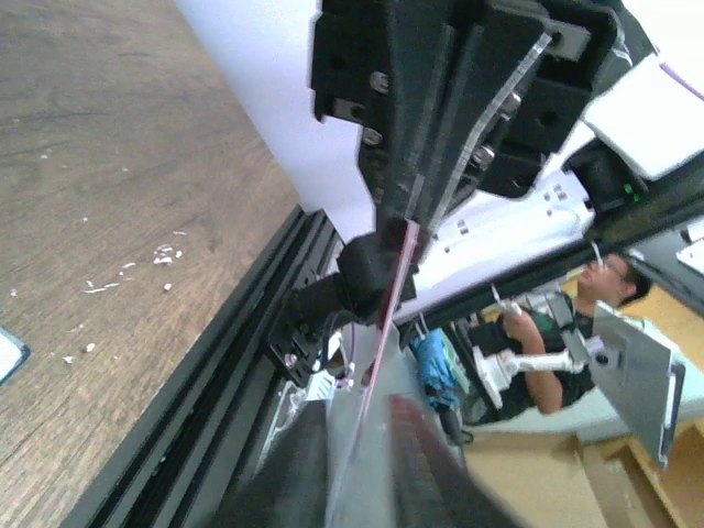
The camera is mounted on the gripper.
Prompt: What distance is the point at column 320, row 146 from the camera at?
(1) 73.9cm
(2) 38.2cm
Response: 1

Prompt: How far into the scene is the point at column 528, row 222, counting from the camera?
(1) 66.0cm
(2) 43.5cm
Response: 2

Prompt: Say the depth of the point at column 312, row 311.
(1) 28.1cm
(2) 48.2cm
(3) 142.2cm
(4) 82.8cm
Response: 2

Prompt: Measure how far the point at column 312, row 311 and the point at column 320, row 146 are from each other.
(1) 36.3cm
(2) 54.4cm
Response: 1

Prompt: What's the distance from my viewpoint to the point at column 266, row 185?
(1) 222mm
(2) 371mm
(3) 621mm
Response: 3

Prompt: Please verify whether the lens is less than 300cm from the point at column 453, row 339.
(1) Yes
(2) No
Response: 1

